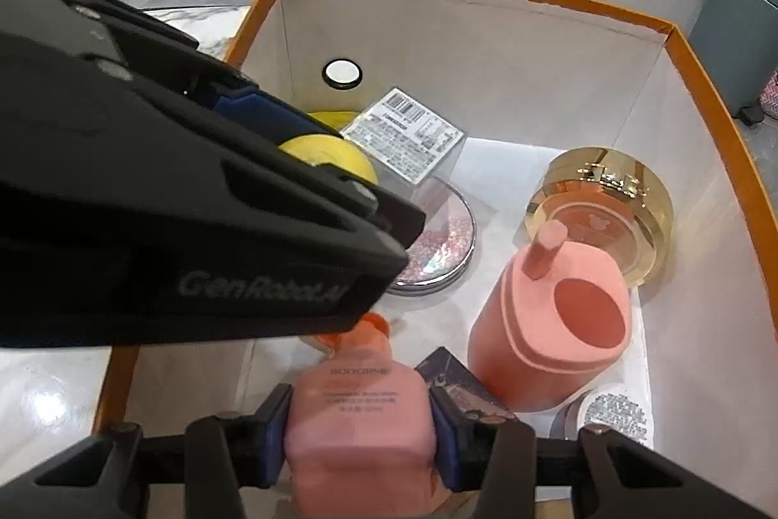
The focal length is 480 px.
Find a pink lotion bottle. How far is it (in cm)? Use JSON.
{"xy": [360, 429], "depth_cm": 10.8}
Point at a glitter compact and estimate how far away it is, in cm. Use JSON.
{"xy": [437, 252], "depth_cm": 23.6}
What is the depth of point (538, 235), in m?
0.157
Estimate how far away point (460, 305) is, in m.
0.238
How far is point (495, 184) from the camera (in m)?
0.269
